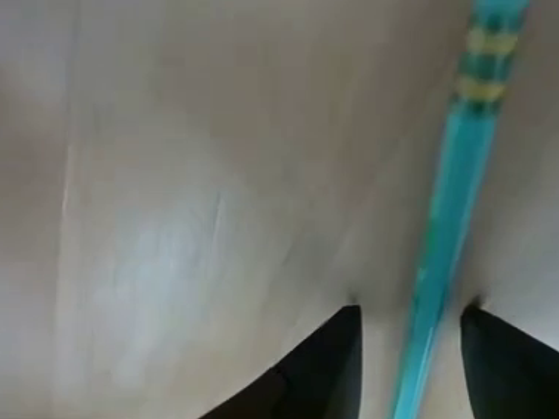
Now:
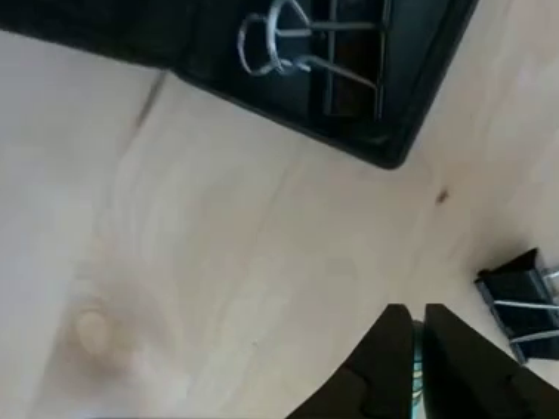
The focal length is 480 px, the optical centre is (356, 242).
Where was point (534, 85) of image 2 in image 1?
out of view
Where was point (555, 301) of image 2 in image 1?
out of view
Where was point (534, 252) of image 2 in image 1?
out of view
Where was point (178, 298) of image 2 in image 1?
out of view
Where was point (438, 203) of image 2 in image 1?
out of view
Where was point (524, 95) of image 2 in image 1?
out of view
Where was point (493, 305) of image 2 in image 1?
out of view
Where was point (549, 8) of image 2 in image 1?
out of view
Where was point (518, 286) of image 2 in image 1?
out of view
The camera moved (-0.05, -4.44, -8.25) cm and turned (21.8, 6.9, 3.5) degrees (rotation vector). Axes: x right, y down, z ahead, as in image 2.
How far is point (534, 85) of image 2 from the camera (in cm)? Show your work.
Same point in image 1: out of view, so can't triangulate
Estimated depth ≈ 14.4 cm
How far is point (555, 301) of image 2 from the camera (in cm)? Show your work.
Same point in image 1: out of view, so can't triangulate
Estimated depth ≈ 16.1 cm
